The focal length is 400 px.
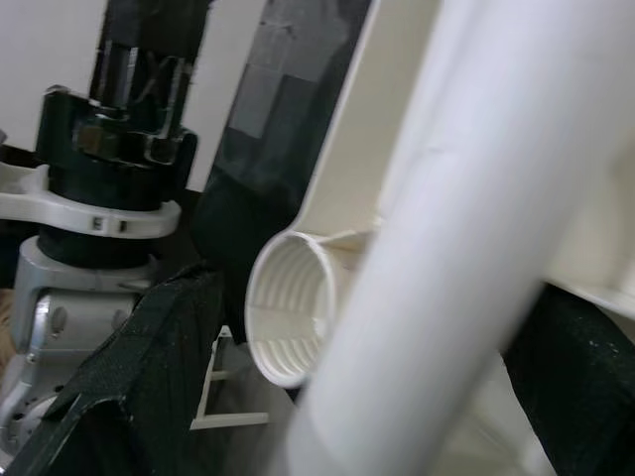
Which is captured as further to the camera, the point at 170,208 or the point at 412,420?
the point at 170,208

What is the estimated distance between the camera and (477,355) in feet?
0.225

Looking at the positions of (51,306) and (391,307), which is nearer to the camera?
(391,307)

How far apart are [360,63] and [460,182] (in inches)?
2.96

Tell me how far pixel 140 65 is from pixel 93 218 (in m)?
0.057

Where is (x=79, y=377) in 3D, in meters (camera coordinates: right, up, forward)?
(-0.037, -0.022, 0.062)

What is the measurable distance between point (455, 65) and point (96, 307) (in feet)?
0.538

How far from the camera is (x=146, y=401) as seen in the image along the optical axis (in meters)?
0.062

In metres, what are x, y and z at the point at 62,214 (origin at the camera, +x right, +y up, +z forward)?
(-0.092, 0.007, 0.145)

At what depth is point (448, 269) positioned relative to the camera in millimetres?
63

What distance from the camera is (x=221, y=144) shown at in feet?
1.021

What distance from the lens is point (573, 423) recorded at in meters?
0.069

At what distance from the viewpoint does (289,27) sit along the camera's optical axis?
0.849 feet

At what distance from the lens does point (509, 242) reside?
0.063 m

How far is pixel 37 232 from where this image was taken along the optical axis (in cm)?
16.5

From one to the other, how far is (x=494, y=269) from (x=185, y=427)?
6.1 cm

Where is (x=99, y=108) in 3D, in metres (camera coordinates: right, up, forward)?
(-0.078, 0.045, 0.145)

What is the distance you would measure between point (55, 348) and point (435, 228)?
0.166 meters

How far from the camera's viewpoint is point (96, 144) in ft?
0.463

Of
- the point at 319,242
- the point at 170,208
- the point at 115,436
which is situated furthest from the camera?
the point at 170,208

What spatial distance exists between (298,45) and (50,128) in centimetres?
15.3

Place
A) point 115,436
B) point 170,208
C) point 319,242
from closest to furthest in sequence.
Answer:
point 115,436 → point 319,242 → point 170,208

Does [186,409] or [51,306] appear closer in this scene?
[186,409]
